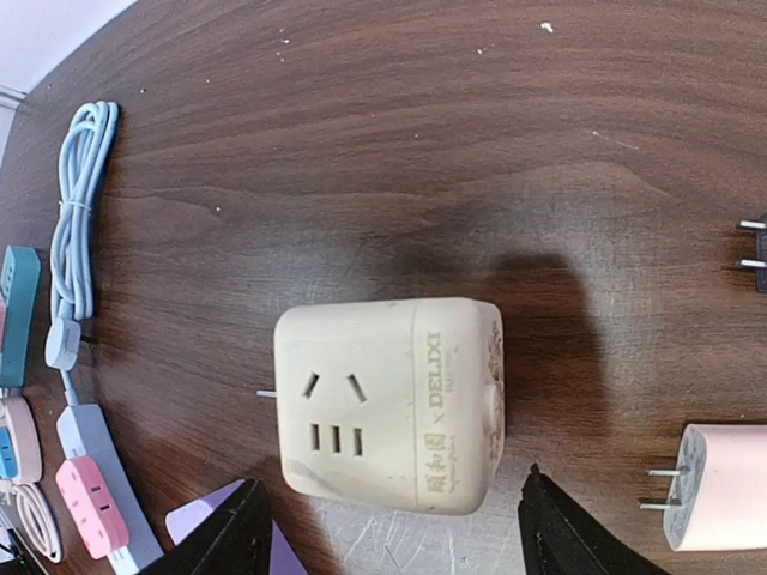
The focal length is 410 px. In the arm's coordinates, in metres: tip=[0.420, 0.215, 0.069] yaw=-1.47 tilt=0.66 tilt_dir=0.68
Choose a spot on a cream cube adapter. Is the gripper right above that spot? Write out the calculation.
Cream cube adapter: at (390, 386)
Where the gripper would land: (396, 502)
Error right in the picture ≈ 0.000 m
Error up in the picture ≈ 0.031 m
Picture right, in the arm's axes = (cos(yaw), sin(yaw)) = (cos(-1.47), sin(-1.47)) = (0.101, -0.995)
Picture up, in the arm's axes = (-sin(yaw), cos(yaw)) = (0.995, 0.101)
Move = error right · picture right + error up · picture up = 0.000 · (0.101, -0.995) + 0.031 · (0.995, 0.101) = (0.031, 0.003) m
New position = tip + move = (0.420, 0.215) + (0.031, 0.003) = (0.451, 0.218) m
Distance to move = √(0.031² + 0.003²) = 0.031 m
Lined up (within 0.02 m)? 0.031 ≥ 0.02, so no
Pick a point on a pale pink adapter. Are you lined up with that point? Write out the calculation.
Pale pink adapter: at (720, 449)
Where the gripper would land: (396, 502)
Error right in the picture ≈ 0.093 m
Error up in the picture ≈ 0.003 m
Picture right, in the arm's axes = (cos(yaw), sin(yaw)) = (cos(-1.47), sin(-1.47)) = (0.101, -0.995)
Picture up, in the arm's axes = (-sin(yaw), cos(yaw)) = (0.995, 0.101)
Move = error right · picture right + error up · picture up = 0.093 · (0.101, -0.995) + 0.003 · (0.995, 0.101) = (0.012, -0.092) m
New position = tip + move = (0.420, 0.215) + (0.012, -0.092) = (0.432, 0.123) m
Distance to move = √(0.012² + (-0.092)²) = 0.093 m
Lined up (within 0.02 m)? 0.093 ≥ 0.02, so no
